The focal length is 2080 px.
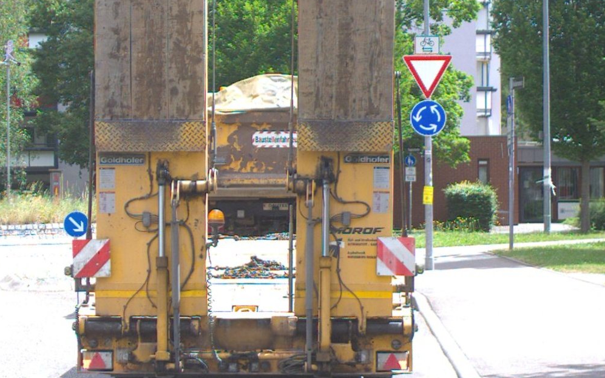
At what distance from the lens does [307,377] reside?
50.4 ft

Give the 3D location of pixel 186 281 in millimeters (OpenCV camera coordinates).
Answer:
(-845, 675, 15143)

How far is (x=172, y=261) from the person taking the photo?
15.0 metres

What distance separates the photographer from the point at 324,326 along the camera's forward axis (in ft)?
49.9

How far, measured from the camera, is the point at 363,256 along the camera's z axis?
15209 mm

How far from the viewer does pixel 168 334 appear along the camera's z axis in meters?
15.1

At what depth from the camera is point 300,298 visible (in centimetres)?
1607

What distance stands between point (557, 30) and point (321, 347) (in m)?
38.4

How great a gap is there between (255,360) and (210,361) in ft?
1.13

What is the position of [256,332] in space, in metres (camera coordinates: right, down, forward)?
(-0.34, 1.05, 15.38)

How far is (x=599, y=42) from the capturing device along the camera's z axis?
52411 mm

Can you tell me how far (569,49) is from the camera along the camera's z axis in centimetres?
5306

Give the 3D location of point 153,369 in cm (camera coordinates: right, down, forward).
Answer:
(-111, 133, 1542)

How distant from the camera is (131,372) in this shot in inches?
607

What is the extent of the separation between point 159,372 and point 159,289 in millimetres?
647
